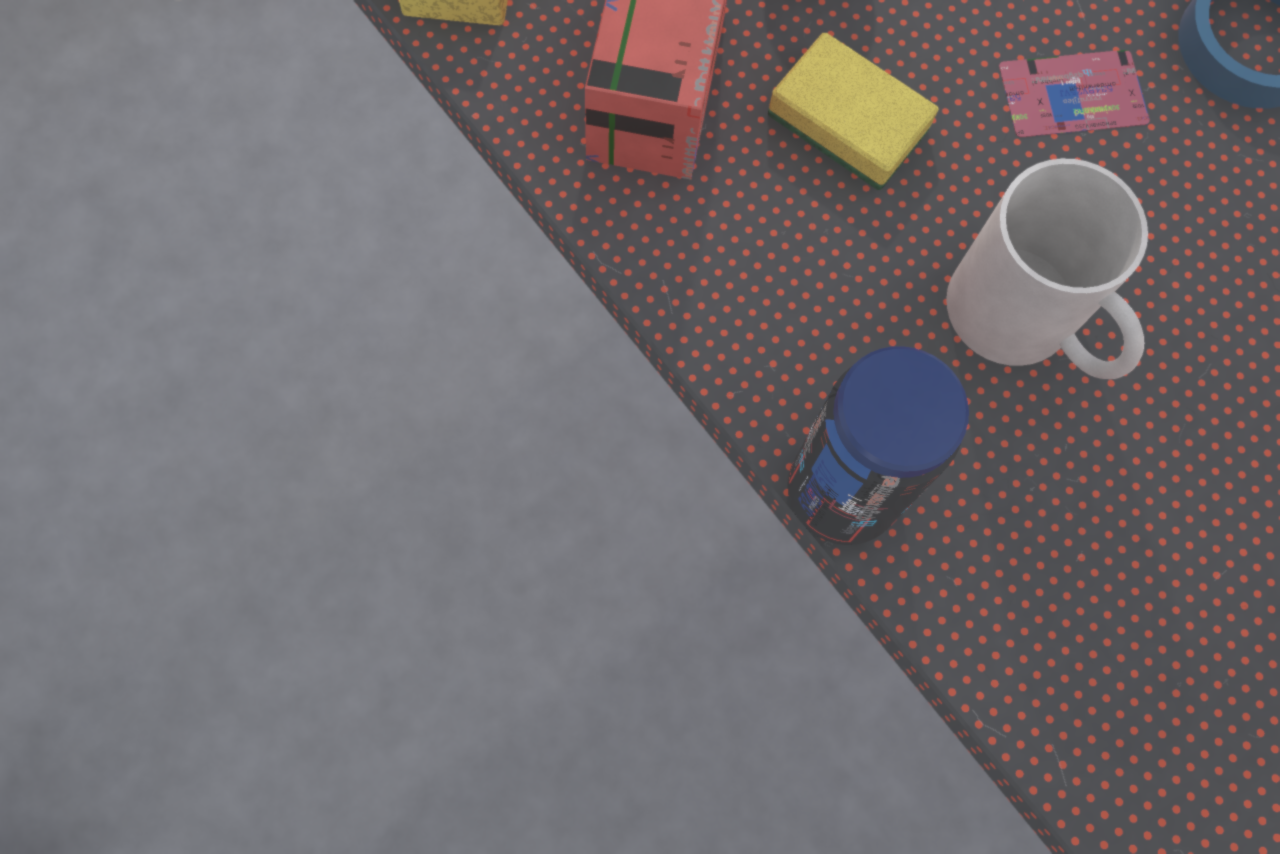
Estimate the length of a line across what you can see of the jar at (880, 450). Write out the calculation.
Physical size ≈ 6.1 cm
Edges: (827, 398), (922, 491)
Apparent size = √((922 − 827)² + (491 − 398)²) = 133 px
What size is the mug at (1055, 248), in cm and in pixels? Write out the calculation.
Physical size ≈ 11.9 cm
Edges: (1039, 361), (1068, 159)
Apparent size = √((1068 − 1039)² + (361 − 159)²) = 204 px
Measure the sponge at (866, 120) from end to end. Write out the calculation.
Physical size ≈ 8.8 cm
Edges: (791, 69), (911, 151)
Apparent size = √((911 − 791)² + (151 − 69)²) = 145 px
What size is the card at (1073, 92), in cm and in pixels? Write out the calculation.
Physical size ≈ 8.5 cm
Edges: (1007, 99), (1139, 86)
Apparent size = √((1139 − 1007)² + (99 − 86)²) = 133 px
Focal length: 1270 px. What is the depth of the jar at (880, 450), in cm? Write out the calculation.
Distance = focal length × physical size ÷ apparent size = 1270 × 6.1 ÷ 133 = 58.2 cm
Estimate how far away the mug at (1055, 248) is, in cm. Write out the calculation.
Distance = focal length × physical size ÷ apparent size = 1270 × 11.9 ÷ 204 = 74.1 cm
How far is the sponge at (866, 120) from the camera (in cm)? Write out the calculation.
Distance = focal length × physical size ÷ apparent size = 1270 × 8.8 ÷ 145 = 77.1 cm
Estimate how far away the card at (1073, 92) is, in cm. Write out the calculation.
Distance = focal length × physical size ÷ apparent size = 1270 × 8.5 ÷ 133 = 81.2 cm
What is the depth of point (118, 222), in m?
1.778
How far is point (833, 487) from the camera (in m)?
0.620
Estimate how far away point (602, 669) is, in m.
1.612
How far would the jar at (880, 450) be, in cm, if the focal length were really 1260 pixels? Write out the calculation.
Distance = focal length × physical size ÷ apparent size = 1260 × 6.1 ÷ 133 = 57.8 cm
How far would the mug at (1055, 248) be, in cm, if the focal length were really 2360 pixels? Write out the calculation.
Distance = focal length × physical size ÷ apparent size = 2360 × 11.9 ÷ 204 = 137.7 cm
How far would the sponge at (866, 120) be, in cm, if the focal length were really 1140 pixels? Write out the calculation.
Distance = focal length × physical size ÷ apparent size = 1140 × 8.8 ÷ 145 = 69.2 cm
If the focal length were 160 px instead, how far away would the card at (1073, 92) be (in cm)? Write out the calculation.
Distance = focal length × physical size ÷ apparent size = 160 × 8.5 ÷ 133 = 10.2 cm
